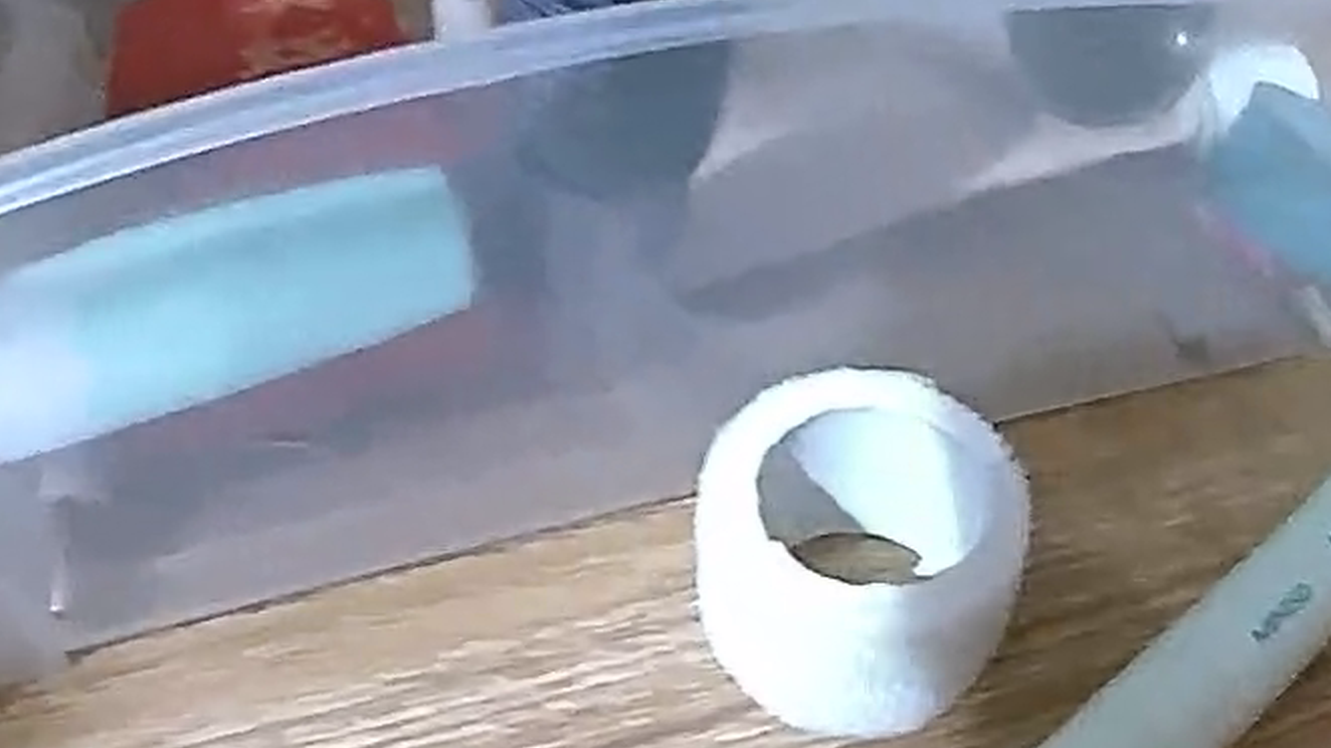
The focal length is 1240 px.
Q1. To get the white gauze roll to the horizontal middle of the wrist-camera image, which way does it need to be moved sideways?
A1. left

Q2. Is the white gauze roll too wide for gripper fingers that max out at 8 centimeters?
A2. no

